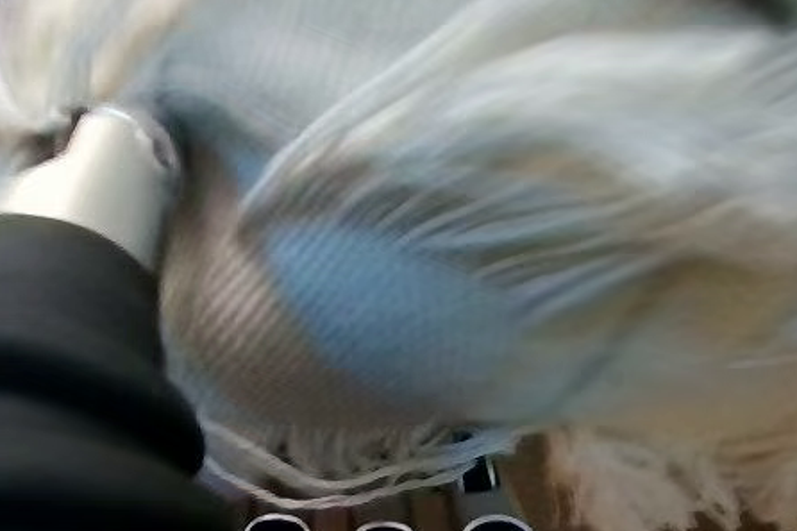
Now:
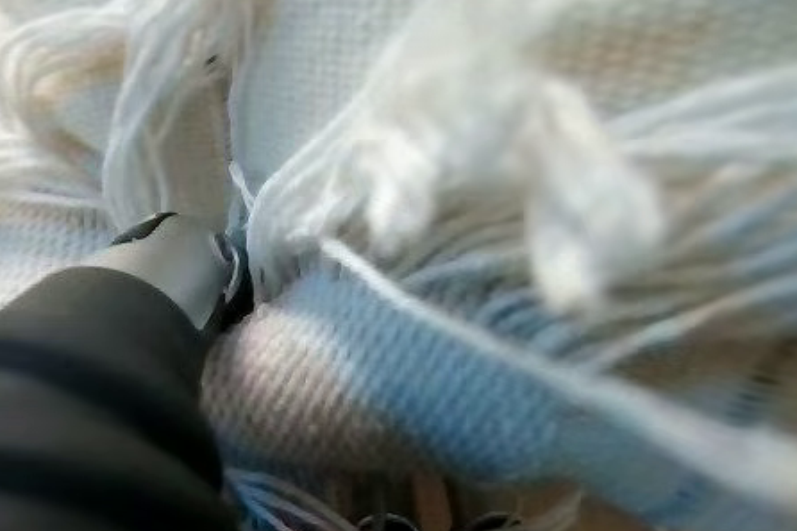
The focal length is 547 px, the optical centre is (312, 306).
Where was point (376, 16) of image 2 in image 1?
out of view
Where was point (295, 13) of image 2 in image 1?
out of view
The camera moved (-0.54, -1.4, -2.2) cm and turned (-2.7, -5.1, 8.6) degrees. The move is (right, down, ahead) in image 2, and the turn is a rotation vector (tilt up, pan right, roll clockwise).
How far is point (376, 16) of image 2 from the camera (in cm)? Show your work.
Match in image 1: out of view, so can't triangulate
Depth by eye ≈ 8.1 cm
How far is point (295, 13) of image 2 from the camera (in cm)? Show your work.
Match in image 1: out of view, so can't triangulate
Depth by eye ≈ 8.6 cm
